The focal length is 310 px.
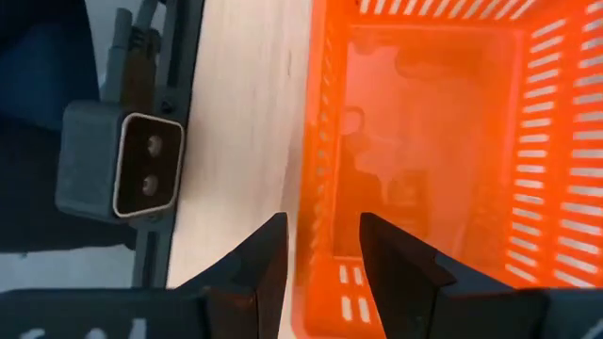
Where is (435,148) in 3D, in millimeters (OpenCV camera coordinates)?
(70, -12, 157)

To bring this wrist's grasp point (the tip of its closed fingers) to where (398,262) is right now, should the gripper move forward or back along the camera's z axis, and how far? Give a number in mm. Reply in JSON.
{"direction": "back", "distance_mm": 34}

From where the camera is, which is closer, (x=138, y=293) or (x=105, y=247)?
(x=138, y=293)

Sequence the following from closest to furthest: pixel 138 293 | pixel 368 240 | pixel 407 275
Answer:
pixel 138 293 < pixel 407 275 < pixel 368 240

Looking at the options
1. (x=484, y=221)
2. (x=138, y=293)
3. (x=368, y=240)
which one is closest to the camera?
(x=138, y=293)

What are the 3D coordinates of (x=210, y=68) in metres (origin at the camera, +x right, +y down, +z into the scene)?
(-0.048, -0.056, 0.164)

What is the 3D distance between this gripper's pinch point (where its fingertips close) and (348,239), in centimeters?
5.7

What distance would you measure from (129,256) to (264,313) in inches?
5.48

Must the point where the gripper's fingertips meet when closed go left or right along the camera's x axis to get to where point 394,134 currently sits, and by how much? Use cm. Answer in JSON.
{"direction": "right", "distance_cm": 3.8}

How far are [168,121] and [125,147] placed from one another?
0.029 meters

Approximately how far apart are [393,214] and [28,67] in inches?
8.61

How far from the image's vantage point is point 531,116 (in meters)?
0.143

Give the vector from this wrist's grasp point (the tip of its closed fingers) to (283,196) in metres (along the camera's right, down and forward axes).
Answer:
(-0.020, -0.005, 0.056)

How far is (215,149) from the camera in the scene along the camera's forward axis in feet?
0.546

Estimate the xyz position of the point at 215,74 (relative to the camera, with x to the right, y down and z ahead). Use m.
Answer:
(-0.046, -0.052, 0.164)

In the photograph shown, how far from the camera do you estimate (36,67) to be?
0.172 m

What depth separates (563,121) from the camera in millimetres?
127

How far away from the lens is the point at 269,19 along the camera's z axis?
161mm

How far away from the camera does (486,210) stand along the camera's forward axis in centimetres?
15.6

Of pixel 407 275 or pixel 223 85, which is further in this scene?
pixel 223 85

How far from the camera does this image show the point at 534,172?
14.0 centimetres

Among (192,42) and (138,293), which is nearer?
(138,293)

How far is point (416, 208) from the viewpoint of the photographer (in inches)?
6.24

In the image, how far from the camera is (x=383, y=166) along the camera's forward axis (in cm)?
15.9

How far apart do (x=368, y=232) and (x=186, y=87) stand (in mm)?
125

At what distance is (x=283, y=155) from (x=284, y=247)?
83mm

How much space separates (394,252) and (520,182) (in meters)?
0.110
